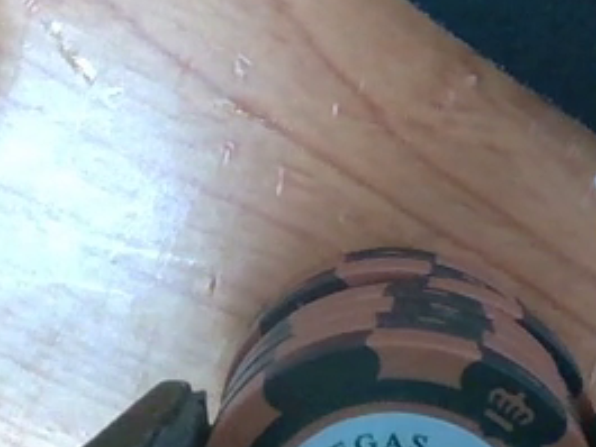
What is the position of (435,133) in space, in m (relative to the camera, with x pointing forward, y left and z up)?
(0.098, -0.015, 0.010)

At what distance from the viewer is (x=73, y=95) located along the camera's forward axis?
0.102 m

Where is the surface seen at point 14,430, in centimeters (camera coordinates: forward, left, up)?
(11.7, 3.5, -2.5)

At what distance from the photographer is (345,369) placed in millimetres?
80

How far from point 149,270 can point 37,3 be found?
0.109 ft

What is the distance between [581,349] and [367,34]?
4.5cm

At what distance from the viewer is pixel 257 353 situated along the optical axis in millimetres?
91

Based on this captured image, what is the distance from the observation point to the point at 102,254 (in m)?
0.108

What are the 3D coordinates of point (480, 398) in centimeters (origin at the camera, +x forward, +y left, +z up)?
(7.9, -1.6, -1.6)

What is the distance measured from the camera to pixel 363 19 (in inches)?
3.73

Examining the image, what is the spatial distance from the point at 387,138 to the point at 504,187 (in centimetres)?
1.4

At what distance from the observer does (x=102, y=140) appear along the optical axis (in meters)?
0.103

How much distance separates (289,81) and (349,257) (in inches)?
0.83

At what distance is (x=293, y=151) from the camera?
0.330 feet

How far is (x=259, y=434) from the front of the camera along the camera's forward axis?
0.083m

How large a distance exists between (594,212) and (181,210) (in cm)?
4.8

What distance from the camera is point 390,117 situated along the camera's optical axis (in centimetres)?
9.8
